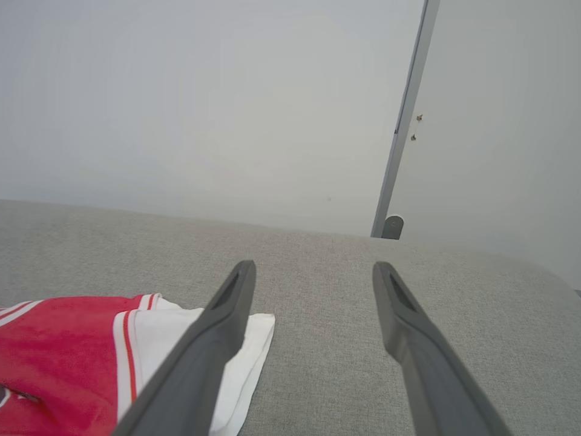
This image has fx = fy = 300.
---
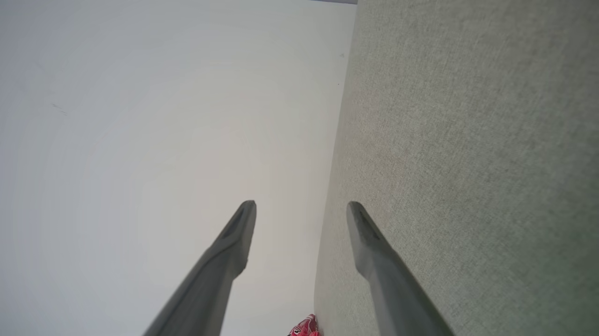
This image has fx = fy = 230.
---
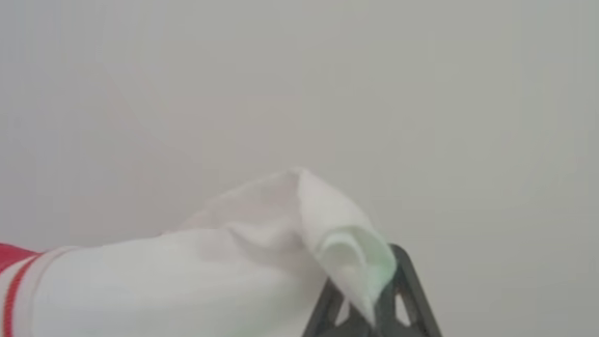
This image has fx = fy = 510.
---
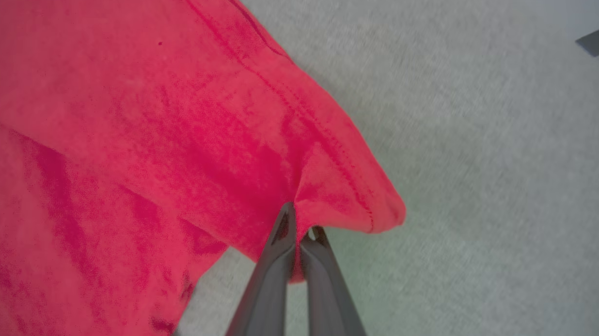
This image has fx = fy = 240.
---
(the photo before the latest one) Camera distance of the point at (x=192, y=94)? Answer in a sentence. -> The distance from the camera to the point at (x=192, y=94) is 35.9cm.
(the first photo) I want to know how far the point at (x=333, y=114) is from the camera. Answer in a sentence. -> Seen from the camera, the point at (x=333, y=114) lies at a depth of 50.5cm.
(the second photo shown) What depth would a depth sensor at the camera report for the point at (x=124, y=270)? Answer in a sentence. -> Along the camera's viewing axis, the point at (x=124, y=270) is 71.1cm out.
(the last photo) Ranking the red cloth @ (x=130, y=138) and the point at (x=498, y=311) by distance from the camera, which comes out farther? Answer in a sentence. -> Between the red cloth @ (x=130, y=138) and the point at (x=498, y=311), the more distant from the lens is the point at (x=498, y=311).
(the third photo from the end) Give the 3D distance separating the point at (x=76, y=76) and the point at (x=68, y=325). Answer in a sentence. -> The real-world distance between the point at (x=76, y=76) and the point at (x=68, y=325) is approximately 81.4cm.
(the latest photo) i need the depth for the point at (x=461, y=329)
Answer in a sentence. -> Seen from the camera, the point at (x=461, y=329) lies at a depth of 14.5cm.
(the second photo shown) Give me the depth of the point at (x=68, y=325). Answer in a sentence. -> The camera depth at the point at (x=68, y=325) is 70.6cm.
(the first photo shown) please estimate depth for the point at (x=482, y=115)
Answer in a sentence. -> The point at (x=482, y=115) appears at a camera distance of 50.4cm.
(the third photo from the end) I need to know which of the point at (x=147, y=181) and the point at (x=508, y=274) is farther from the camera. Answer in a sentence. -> Of the two, the point at (x=147, y=181) and the point at (x=508, y=274), the farther is the point at (x=147, y=181).
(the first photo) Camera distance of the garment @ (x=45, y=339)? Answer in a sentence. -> From the lens, the garment @ (x=45, y=339) is about 23.8cm away.
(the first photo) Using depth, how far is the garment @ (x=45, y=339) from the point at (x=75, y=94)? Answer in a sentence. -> Measured in 3D, the distance from the garment @ (x=45, y=339) to the point at (x=75, y=94) is 48.1cm.
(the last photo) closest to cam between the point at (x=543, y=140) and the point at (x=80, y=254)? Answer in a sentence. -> Looking at the point at (x=543, y=140) and the point at (x=80, y=254), the camera sits closer to the point at (x=80, y=254).
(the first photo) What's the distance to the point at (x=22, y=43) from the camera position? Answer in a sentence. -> Seen from the camera, the point at (x=22, y=43) lies at a depth of 50.5cm.
